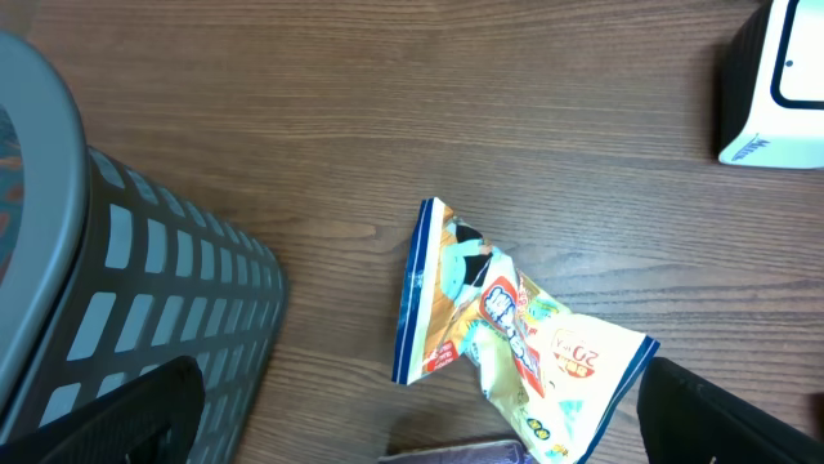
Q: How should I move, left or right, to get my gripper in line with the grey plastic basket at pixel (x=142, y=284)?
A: left
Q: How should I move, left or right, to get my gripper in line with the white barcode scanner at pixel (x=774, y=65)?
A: right
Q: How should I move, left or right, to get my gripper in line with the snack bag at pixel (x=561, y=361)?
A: right
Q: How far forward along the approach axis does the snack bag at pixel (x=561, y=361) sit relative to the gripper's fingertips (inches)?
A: 6.7
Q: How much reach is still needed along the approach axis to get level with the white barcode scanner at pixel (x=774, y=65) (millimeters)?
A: 250
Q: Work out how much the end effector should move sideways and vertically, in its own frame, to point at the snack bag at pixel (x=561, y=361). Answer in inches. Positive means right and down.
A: 4.4, 6.1
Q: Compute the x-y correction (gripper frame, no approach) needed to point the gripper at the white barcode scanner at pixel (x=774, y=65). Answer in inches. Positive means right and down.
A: 10.2, -2.0
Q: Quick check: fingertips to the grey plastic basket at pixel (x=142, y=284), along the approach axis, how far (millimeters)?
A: 84
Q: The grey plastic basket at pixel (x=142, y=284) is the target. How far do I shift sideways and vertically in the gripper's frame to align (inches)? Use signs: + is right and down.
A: -4.7, 1.2
